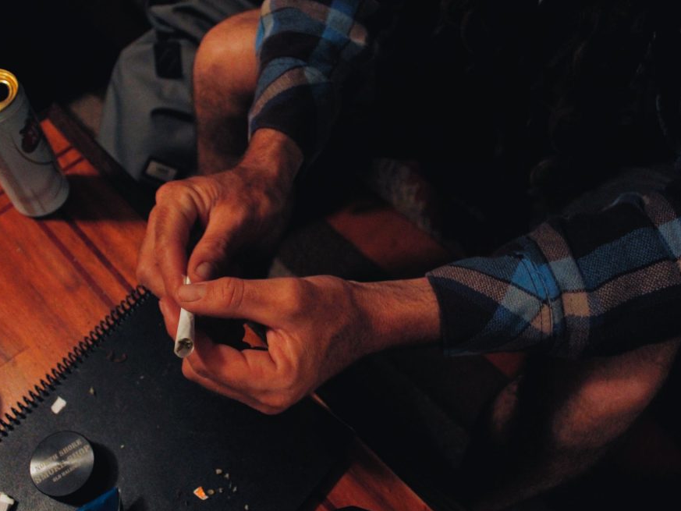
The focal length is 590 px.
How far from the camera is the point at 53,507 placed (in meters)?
0.61

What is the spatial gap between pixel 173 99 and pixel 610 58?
0.92m

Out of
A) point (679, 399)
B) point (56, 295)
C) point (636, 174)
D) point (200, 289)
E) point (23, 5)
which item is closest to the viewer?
point (200, 289)

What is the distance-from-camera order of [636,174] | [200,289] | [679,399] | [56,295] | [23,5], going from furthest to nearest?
1. [23,5]
2. [679,399]
3. [636,174]
4. [56,295]
5. [200,289]

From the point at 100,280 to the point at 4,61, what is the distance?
0.99 m

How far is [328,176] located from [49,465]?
37.2 inches

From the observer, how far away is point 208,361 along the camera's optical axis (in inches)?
24.1

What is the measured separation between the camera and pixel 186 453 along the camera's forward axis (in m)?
0.66

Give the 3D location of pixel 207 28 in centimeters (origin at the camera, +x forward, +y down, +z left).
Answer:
(137, -53, 31)

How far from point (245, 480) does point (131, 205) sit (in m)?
0.43

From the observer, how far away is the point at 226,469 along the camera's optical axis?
654 mm

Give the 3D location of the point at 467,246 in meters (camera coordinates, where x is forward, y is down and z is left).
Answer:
(1.38, -0.02, -0.30)

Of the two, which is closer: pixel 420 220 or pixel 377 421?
pixel 377 421

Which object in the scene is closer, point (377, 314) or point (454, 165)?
point (377, 314)

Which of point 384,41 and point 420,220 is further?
point 420,220

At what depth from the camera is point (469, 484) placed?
3.47 ft

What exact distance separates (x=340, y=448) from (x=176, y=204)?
351 mm

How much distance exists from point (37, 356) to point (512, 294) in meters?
0.60

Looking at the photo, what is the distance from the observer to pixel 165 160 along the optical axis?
4.51 feet

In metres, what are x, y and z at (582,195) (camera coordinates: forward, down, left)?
(1.03, -0.10, -0.42)

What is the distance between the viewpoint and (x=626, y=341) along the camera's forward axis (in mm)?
757

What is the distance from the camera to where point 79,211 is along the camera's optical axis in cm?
84

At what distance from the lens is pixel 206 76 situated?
1.13 metres
